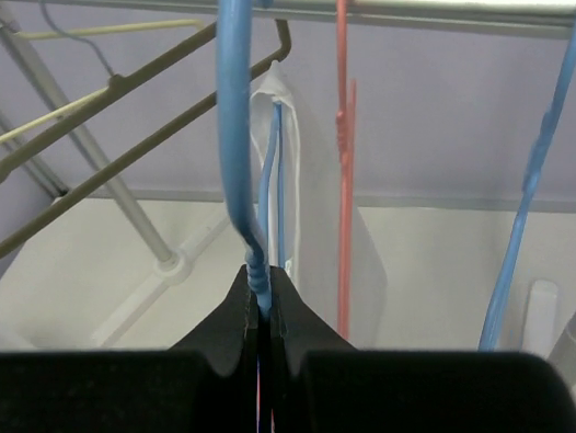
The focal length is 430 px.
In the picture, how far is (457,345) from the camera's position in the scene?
1.805 ft

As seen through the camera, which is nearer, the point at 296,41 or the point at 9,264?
the point at 296,41

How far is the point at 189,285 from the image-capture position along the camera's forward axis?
692 mm

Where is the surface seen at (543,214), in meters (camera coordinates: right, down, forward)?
(0.382, -0.003, 0.653)

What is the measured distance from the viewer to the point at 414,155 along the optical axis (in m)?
0.661

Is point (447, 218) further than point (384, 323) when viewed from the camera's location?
Yes

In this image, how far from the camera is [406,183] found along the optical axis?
709mm

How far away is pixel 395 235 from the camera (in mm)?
679

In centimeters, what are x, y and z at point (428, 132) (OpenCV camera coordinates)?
(20.1, -12.1, 62.4)

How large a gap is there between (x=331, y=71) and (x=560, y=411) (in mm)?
594

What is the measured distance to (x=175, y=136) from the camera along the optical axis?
74.3 centimetres

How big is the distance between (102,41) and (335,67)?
0.346m

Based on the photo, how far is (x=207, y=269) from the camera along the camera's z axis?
0.707 m

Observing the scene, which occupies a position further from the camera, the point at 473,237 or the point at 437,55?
the point at 473,237

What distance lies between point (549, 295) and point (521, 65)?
28.6 centimetres

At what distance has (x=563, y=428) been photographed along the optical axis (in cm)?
3.1

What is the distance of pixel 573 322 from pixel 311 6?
9.82 inches

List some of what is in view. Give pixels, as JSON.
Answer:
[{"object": "blue hanger", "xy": [235, 117]}]
